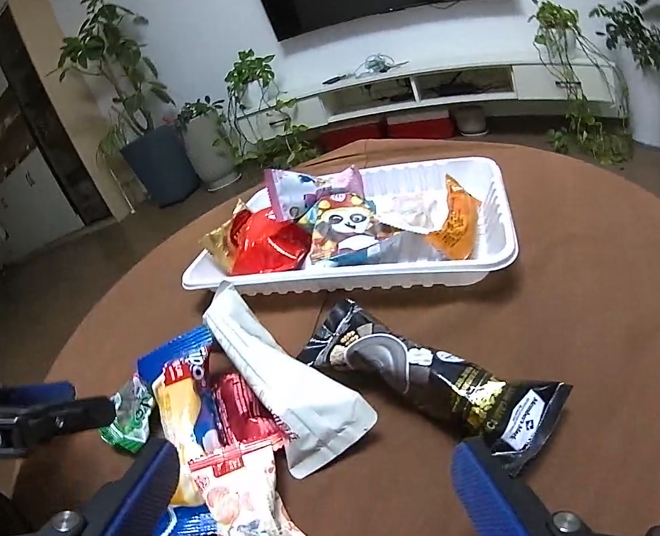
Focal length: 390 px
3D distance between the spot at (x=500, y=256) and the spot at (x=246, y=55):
219.4 cm
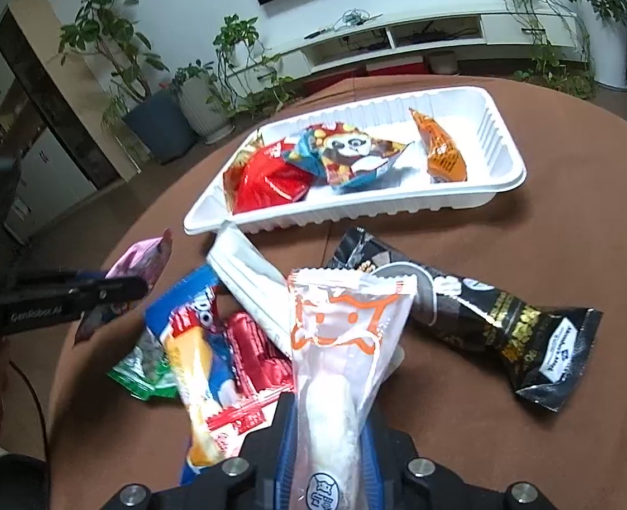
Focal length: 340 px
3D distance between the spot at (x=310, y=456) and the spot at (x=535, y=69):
194.3 cm
